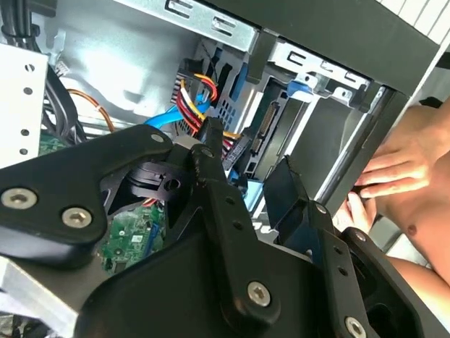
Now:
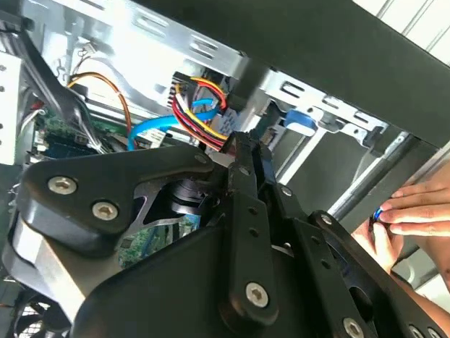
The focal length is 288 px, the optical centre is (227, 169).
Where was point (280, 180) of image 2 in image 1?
[284, 153]
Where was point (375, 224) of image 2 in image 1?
[350, 193]
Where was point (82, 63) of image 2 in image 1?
hidden
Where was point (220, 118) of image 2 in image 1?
[212, 109]
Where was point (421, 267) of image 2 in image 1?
[381, 238]
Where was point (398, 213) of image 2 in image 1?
[367, 176]
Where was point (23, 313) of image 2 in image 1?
out of view
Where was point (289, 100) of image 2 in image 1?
[294, 69]
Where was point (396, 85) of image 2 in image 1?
[374, 44]
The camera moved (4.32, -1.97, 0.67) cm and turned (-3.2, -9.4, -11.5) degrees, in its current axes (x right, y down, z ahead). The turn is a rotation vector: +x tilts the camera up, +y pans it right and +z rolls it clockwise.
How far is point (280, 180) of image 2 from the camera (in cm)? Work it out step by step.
In image 1: (284, 153)
Lens distortion: small
With the camera's turn undone = (284, 153) rotated by (3.2, 9.4, 11.5) degrees = (339, 153)
Shift in x = 339 − 280 = 59 px
Pixels from centre = 339 − 227 = 112 px
Depth = (focal length × move right − pixels from centre × move ahead) / shift = (288 × 4.32 − 112 × 0.67) / 59 = (1244.16 − 75.04) / 59 = 1169.12 / 59 = 19.8 cm
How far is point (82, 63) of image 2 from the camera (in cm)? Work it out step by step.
In image 1: hidden, so can't triangulate
Depth ≈ 26.9 cm
